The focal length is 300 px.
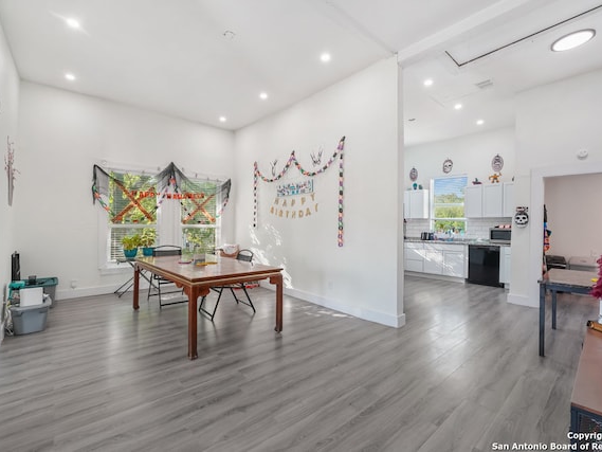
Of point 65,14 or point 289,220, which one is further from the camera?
point 289,220

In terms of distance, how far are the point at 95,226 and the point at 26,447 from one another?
410cm

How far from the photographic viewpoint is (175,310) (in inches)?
165

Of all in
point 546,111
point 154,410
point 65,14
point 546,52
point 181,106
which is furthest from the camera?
point 181,106

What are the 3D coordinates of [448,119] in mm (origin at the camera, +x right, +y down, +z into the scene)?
(2841, -2064, 5741)

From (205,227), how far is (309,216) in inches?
102

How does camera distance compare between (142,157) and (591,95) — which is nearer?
(591,95)

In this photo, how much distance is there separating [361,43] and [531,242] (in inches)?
151

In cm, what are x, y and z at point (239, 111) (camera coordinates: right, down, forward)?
(-115, -213, 555)

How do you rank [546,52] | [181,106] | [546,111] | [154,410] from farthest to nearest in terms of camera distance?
1. [181,106]
2. [546,111]
3. [546,52]
4. [154,410]

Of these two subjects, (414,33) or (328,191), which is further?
(328,191)

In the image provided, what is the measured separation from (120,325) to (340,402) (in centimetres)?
286

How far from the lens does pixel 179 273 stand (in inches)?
116

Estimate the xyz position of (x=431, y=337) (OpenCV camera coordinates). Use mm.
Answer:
(1430, 1223, 3264)

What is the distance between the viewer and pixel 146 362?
2637 millimetres

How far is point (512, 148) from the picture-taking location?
20.2ft

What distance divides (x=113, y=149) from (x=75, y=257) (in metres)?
1.92

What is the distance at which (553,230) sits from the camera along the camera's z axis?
20.7 feet

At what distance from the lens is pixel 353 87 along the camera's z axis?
4100 millimetres

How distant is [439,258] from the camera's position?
6506 mm

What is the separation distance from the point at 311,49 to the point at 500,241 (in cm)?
513

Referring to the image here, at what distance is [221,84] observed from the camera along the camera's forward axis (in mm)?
4502

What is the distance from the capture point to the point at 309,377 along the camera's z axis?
2418 millimetres
